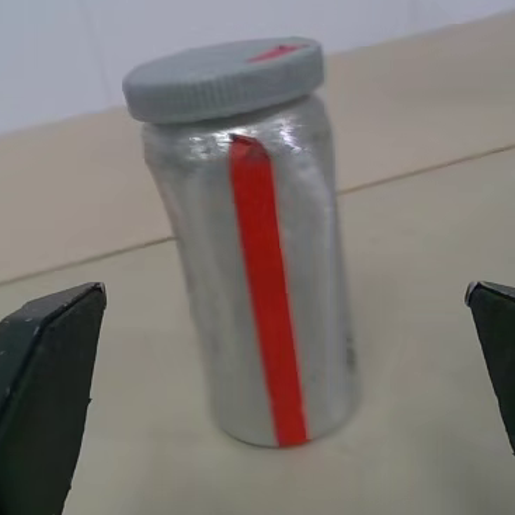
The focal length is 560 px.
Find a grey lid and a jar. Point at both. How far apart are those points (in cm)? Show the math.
Grey lid: pixel (223, 75), depth ≈ 13.2 cm
Jar: pixel (263, 257), depth ≈ 15.0 cm
Offset in the image plane ≈ 4.4 cm
Depth offset = 15.0 - 13.2 = 1.8 cm
Distance = sqrt(offset in the image plane^2 + depth offset^2) = sqrt(4.4^2 + 1.8^2) = 4.8 cm
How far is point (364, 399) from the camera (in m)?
0.190
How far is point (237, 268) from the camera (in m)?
0.152
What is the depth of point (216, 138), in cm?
13.5
